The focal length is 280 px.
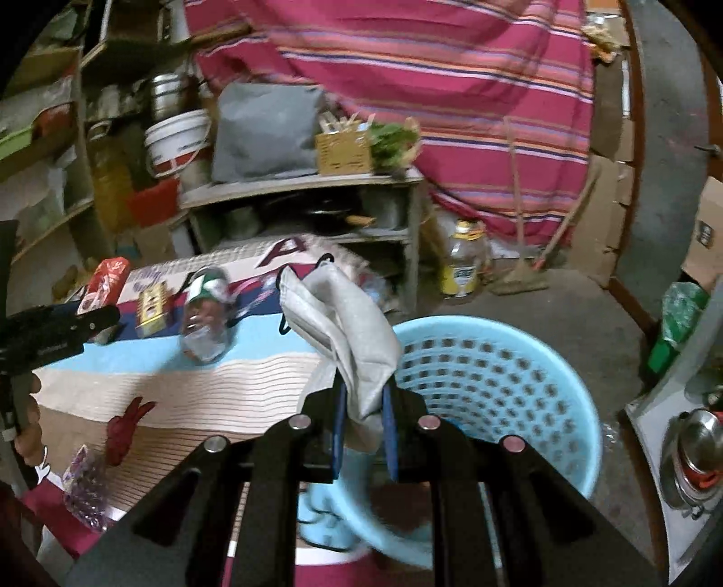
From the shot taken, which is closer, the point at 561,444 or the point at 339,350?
the point at 339,350

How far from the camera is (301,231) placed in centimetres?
92.7

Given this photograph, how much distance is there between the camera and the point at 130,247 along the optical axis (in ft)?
2.31

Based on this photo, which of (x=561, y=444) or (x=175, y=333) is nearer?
(x=561, y=444)

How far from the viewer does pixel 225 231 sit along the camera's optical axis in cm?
92.9

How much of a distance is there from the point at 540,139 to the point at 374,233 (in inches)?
37.85

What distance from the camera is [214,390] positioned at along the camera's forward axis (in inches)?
9.21

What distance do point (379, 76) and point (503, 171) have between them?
2.236 ft

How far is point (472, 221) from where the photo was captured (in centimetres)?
117.4

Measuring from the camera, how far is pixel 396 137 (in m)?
0.82

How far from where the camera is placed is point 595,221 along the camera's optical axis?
106.9 centimetres

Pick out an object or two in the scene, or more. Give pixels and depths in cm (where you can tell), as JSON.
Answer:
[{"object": "red bag", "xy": [106, 276]}, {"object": "light blue perforated basket", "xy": [497, 384], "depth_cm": 29.8}, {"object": "grey face mask", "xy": [344, 325]}, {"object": "crushed bottle", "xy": [206, 312], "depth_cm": 27.6}, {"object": "metal pot", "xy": [696, 447]}, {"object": "yellow-labelled bottle", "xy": [463, 267], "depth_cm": 103.6}]

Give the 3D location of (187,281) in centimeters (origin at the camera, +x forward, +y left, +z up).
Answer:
(42.9, 31.4, 2.6)

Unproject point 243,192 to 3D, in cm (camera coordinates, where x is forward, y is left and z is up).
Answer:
(72.8, 35.1, 30.7)

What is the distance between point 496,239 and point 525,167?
0.39 metres

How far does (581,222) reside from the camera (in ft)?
3.71

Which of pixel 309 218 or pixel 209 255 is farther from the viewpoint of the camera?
pixel 309 218

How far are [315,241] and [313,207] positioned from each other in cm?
40.8
